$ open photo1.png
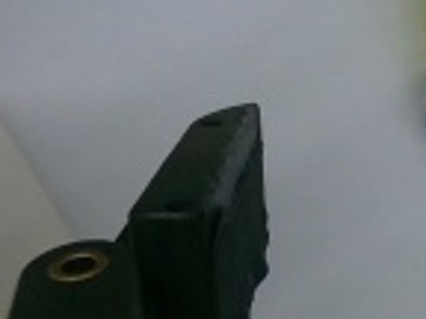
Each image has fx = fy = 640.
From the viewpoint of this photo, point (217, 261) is 8 cm away.
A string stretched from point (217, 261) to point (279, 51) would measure 20 cm.
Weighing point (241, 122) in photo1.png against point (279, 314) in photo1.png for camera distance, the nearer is point (241, 122) in photo1.png.
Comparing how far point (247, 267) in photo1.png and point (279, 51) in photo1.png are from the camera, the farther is point (279, 51) in photo1.png.
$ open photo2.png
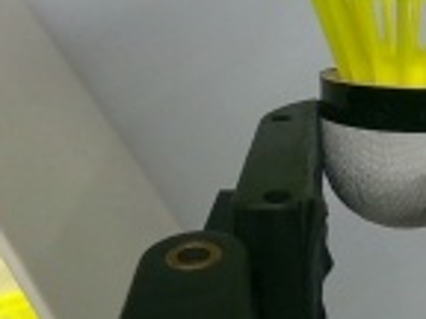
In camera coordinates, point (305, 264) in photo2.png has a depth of 8 cm.
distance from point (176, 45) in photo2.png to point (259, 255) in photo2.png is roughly 19 cm
